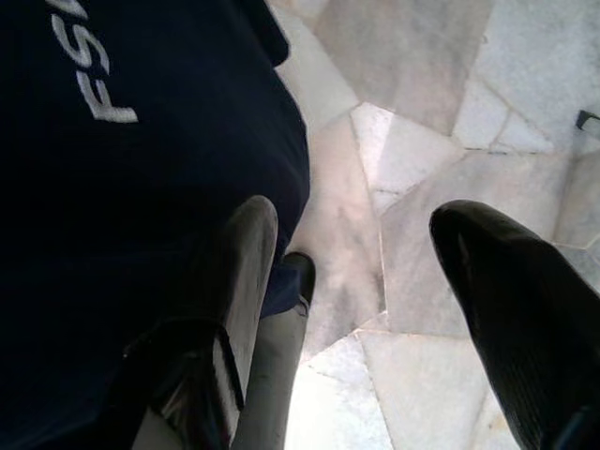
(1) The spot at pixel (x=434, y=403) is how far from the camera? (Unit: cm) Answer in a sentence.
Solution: I'd say 64.0 centimetres.
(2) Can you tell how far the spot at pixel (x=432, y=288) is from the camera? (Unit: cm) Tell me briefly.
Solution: Depth: 63.6 centimetres.
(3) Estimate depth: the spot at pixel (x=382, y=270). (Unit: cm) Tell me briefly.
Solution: 64.2 centimetres from the camera.
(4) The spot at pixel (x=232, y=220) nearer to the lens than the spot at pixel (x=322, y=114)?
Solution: yes
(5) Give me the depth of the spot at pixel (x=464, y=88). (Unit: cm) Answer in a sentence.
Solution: It's roughly 63.2 centimetres from the lens.
